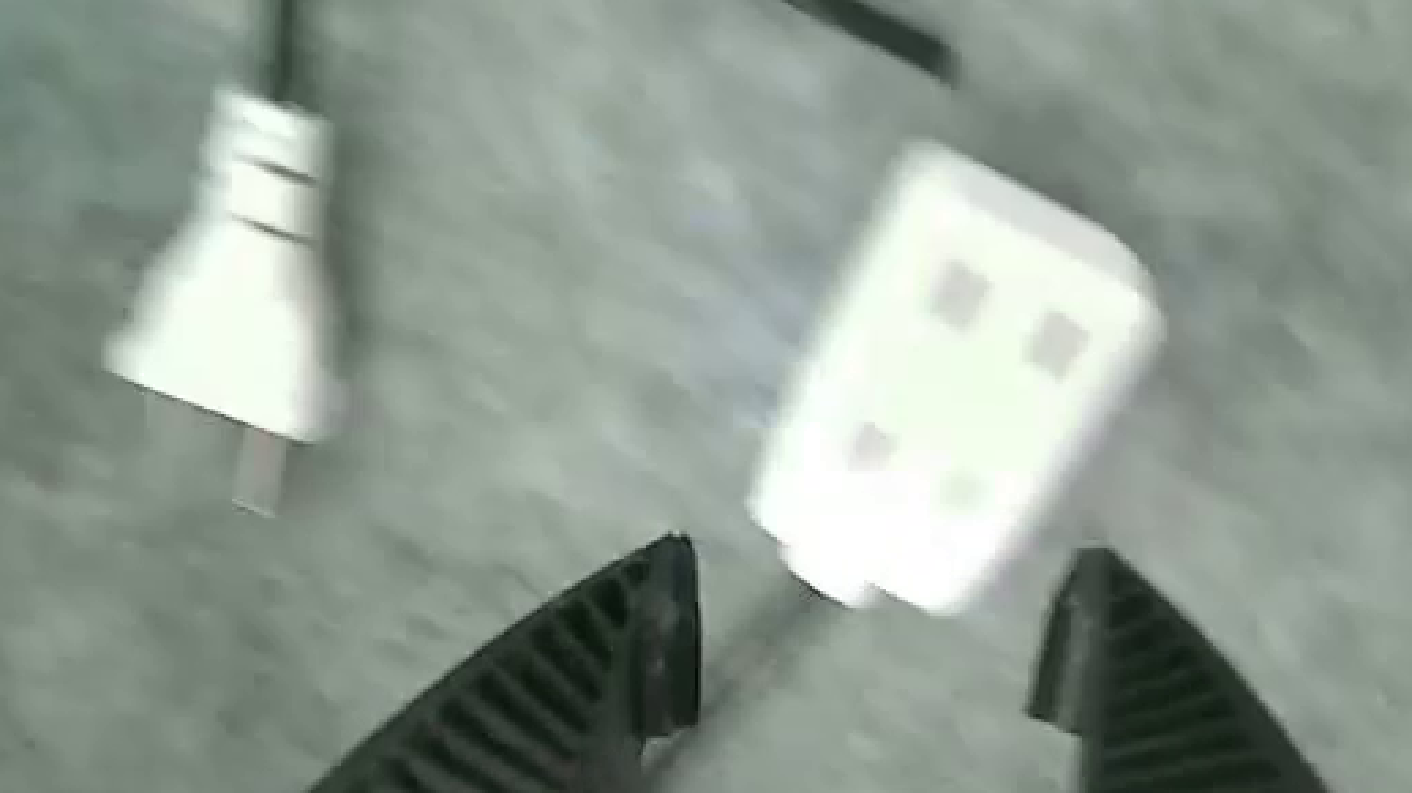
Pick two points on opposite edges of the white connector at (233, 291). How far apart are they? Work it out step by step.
Physical size ≈ 2.4 cm
Edge pixels: (158, 258), (335, 336)
Size in pixels = √((335 − 158)² + (336 − 258)²) = 193 px
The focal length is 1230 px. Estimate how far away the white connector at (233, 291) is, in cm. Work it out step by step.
Depth = focal length × physical size / size in pixels = 1230 × 2.4 / 193 = 15.3 cm
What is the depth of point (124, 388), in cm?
16.7
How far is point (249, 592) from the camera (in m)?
0.177
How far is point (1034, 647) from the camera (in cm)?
17.5
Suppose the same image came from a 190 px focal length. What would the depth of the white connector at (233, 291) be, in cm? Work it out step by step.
Depth = focal length × physical size / size in pixels = 190 × 2.4 / 193 = 2.4 cm
